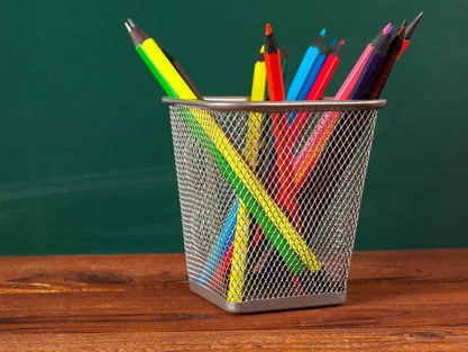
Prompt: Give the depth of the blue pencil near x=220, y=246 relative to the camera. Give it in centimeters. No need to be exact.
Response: 58 centimeters or so.

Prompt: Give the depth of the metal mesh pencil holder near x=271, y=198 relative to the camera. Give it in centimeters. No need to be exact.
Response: 56 centimeters or so.

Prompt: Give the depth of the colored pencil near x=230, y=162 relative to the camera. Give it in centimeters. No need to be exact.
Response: 56 centimeters or so.

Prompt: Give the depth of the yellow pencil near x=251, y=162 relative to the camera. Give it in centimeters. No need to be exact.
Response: 56 centimeters or so.

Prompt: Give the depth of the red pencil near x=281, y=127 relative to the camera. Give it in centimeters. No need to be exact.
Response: 56 centimeters or so.

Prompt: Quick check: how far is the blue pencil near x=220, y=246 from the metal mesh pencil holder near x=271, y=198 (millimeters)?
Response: It's about 36 millimeters.

